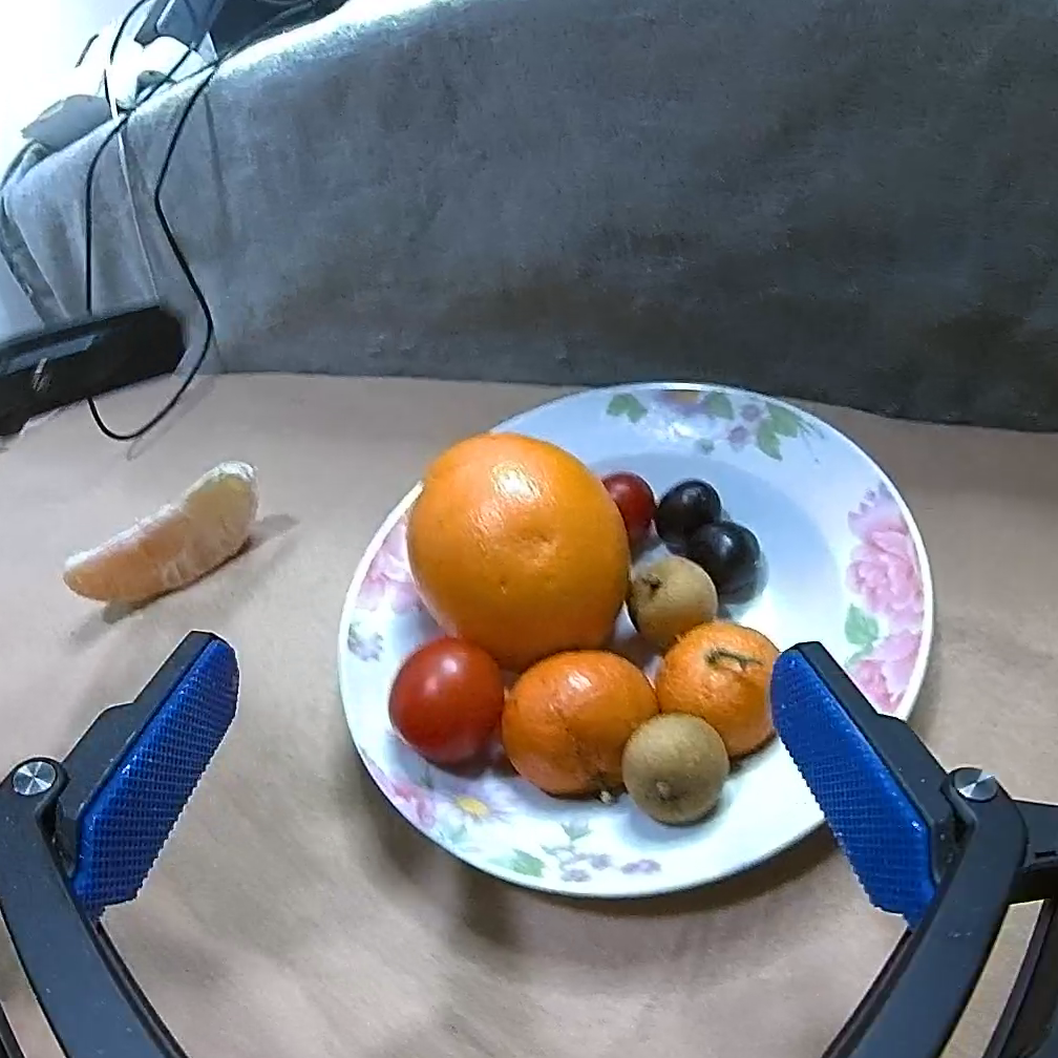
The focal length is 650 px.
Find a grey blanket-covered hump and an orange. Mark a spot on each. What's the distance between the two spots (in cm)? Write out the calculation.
Grey blanket-covered hump: pixel (894, 172), depth ≈ 17.2 cm
Orange: pixel (515, 537), depth ≈ 16.6 cm
Offset in the image plane ≈ 17.3 cm
Depth offset = 17.2 - 16.6 = 0.6 cm
Distance = √(offset in the image plane² + depth offset²) = √(17.3² + 0.6²) = 17.3 cm
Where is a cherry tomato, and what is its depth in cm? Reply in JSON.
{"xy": [445, 694], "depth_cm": 15.4}
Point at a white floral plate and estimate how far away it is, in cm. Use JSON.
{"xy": [848, 580], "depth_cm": 16.8}
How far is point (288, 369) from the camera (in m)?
0.38
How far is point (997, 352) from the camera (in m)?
0.20
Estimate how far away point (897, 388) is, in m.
0.23
